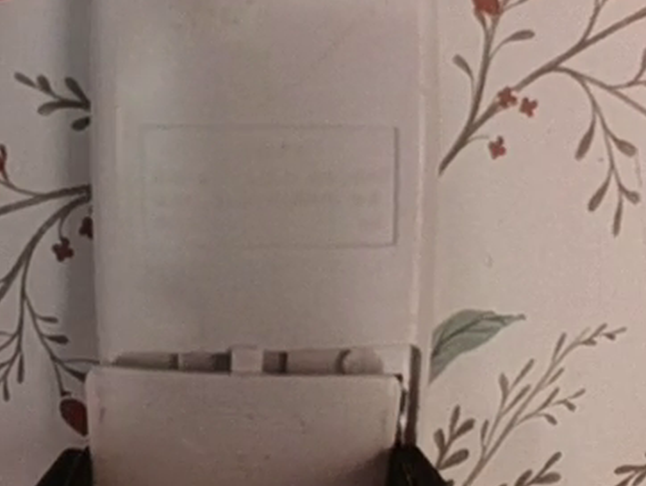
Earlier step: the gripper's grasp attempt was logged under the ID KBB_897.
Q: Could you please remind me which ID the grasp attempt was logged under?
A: The grasp attempt was logged under the ID KBB_897.
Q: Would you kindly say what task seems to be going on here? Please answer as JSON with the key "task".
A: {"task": "removing or refitting a battery compartment cover"}
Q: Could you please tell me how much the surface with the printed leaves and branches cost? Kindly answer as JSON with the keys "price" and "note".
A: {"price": null, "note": "The price can't be told from the photo."}
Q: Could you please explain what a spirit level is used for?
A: A spirit level is used to check whether a surface is exactly horizontal or vertical.
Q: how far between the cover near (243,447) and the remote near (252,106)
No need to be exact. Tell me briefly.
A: About 5cm, straight-line.
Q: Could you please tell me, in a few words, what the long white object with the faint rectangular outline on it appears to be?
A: The back of a remote control
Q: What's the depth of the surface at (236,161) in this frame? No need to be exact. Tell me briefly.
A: Roughly 9cm from the viewpoint.
